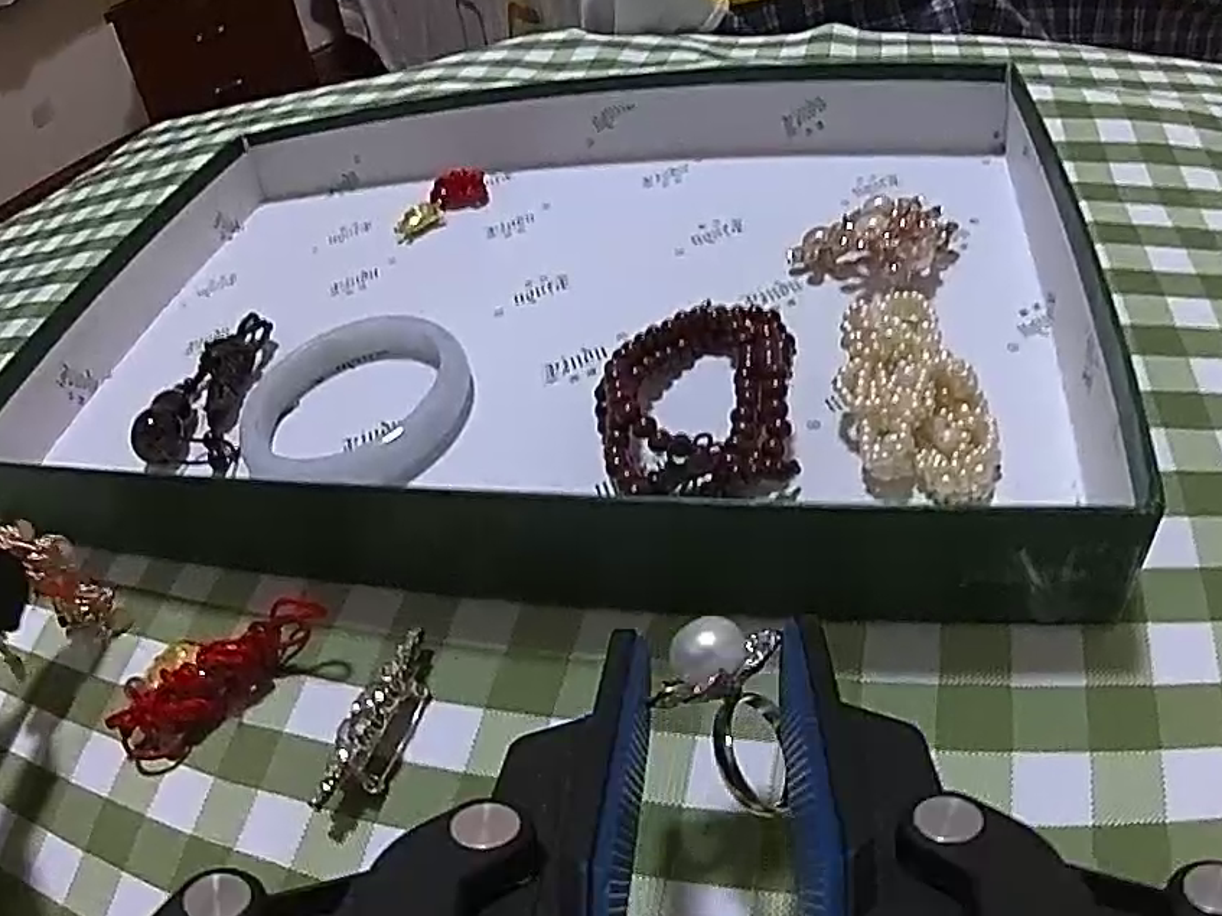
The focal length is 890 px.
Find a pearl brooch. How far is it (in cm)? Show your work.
Pixel: (916, 417)
Edge pixels: (844, 412), (983, 391)
Span in the image = sqrt((983 - 844)^2 + (412 - 391)^2) = 141 px
True span ≈ 3.3 cm
Depth = focal length * true span / span in the image = 890 * 3.3 / 141 = 20.8 cm
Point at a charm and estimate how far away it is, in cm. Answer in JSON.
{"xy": [387, 710], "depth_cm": 16.1}
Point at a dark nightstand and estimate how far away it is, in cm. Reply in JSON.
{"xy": [211, 39], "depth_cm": 175.7}
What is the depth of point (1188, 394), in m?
0.209
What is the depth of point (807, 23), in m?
0.557
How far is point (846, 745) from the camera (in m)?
0.091
